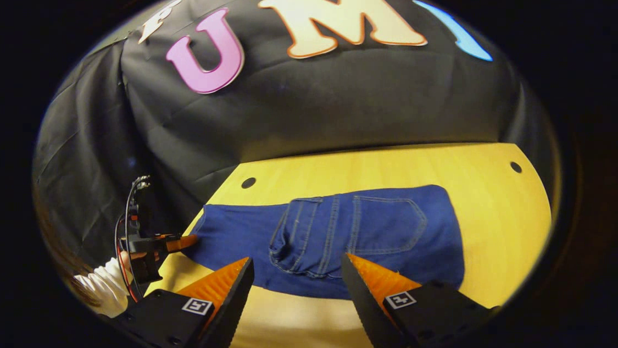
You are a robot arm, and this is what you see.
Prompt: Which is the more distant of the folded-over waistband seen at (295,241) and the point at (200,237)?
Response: point at (200,237)

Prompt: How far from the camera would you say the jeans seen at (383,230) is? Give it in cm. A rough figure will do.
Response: 25

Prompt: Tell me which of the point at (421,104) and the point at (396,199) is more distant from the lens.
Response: point at (421,104)

